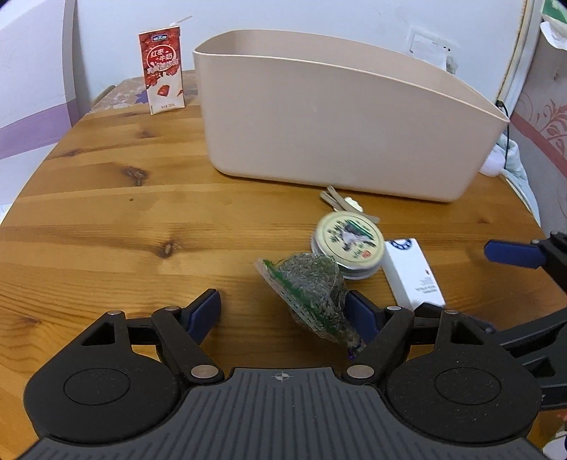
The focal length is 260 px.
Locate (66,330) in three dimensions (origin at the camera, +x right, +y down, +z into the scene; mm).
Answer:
(-164, 72, 140)

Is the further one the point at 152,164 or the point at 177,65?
the point at 177,65

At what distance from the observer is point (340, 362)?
0.499 feet

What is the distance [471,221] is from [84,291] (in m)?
0.396

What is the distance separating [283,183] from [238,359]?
0.167 metres

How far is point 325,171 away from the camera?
0.742 feet

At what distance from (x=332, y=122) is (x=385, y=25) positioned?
21.36 inches

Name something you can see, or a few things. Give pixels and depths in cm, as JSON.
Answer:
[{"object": "wooden table", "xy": [106, 212], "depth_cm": 21.5}, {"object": "red milk carton", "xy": [163, 71], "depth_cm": 29.9}, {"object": "round tin", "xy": [349, 244], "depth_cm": 18.7}, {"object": "white box", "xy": [413, 272], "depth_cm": 18.2}, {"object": "beige plastic bin", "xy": [336, 116], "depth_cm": 17.8}, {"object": "small clip", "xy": [340, 202], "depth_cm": 23.1}]

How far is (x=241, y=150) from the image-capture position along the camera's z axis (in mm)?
215

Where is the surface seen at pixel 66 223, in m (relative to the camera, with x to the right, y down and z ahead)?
(-0.219, -0.012, 0.201)

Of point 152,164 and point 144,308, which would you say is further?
point 152,164

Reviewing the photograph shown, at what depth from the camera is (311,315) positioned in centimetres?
12.8

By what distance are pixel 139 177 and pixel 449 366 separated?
0.964ft

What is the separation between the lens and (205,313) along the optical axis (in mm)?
122

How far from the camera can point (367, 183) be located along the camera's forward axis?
0.766ft

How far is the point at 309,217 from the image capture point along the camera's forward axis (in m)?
0.231

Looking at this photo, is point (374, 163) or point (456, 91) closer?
point (374, 163)

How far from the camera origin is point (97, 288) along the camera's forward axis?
0.167 meters
